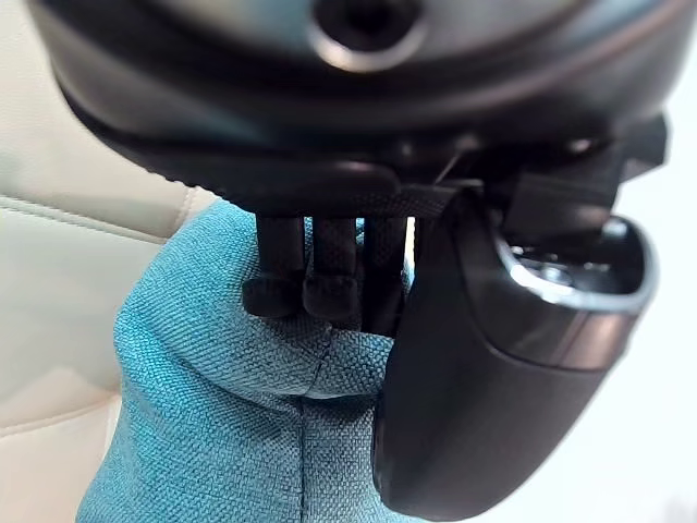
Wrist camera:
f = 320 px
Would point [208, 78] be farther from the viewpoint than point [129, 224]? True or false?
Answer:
false
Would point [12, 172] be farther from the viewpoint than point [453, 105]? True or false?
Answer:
true
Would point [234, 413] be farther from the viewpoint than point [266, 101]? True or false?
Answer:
true
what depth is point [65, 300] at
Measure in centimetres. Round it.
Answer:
Somewhere near 26 cm.
